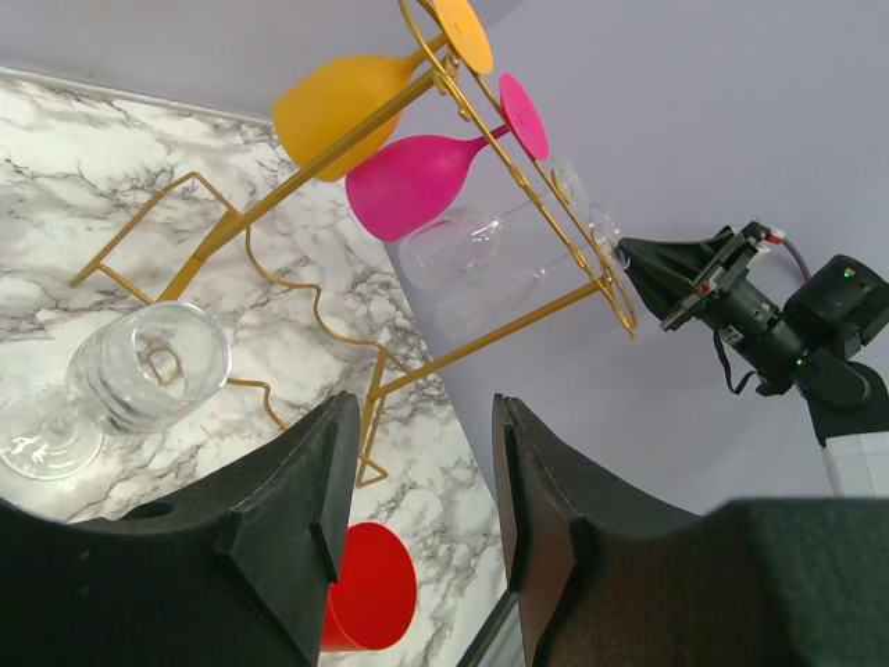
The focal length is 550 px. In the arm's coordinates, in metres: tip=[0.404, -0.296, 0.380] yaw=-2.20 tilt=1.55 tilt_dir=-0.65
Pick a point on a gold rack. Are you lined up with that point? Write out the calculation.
Gold rack: at (439, 77)
Where the gripper would land if lowered straight down: left of the picture
Offset right in the picture ~ 0.024 m
Offset up in the picture ~ 0.250 m
Picture right, in the arm's axes = (cos(yaw), sin(yaw)) = (cos(-2.20), sin(-2.20)) = (-0.589, -0.808)
Picture up, in the arm's axes = (-sin(yaw), cos(yaw)) = (0.808, -0.589)
Move = offset right * picture right + offset up * picture up = 0.024 * (-0.589, -0.808) + 0.250 * (0.808, -0.589) = (0.188, -0.167) m
Goal = tip + move = (0.404, -0.296) + (0.188, -0.167) = (0.592, -0.463) m
Length of the move = sqrt(0.188**2 + (-0.167)**2) = 0.251 m
Lined up (within 0.02 m)? 0.251 >= 0.02, so no
